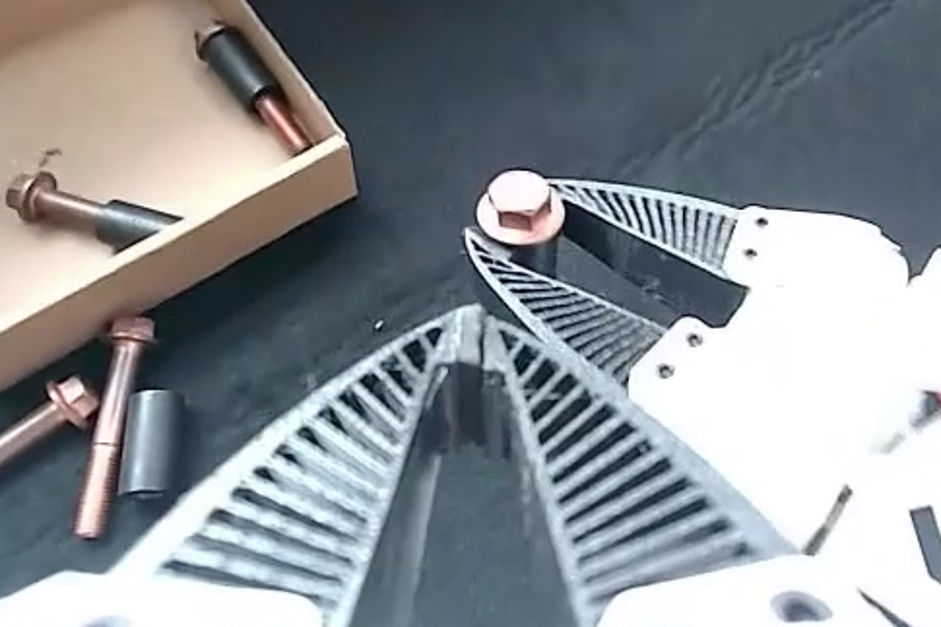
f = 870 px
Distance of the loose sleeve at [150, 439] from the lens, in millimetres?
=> 315 millimetres.
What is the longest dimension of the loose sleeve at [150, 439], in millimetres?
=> 39 millimetres.
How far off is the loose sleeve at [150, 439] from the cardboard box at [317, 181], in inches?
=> 4.4 inches.
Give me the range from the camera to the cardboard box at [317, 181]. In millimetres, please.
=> 354 millimetres.
